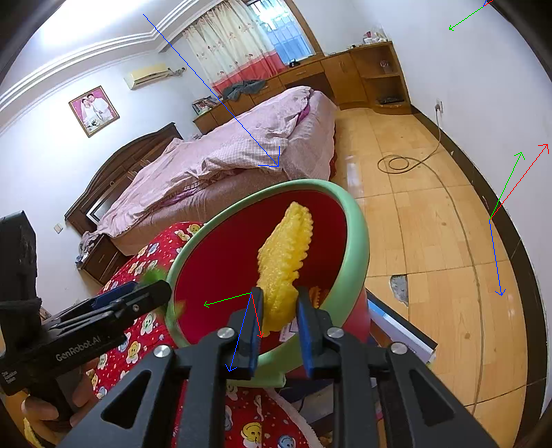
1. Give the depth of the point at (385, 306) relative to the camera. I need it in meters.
0.378
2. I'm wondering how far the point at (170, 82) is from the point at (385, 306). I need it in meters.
4.159
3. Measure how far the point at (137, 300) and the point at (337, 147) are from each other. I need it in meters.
1.849
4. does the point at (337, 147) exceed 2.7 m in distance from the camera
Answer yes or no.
No.
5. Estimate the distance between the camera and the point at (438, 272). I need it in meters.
0.609
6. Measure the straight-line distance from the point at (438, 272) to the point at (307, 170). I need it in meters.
0.653
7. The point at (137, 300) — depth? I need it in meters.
0.120
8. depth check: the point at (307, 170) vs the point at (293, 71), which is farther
point at (293, 71)
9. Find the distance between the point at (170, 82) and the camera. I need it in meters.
2.563
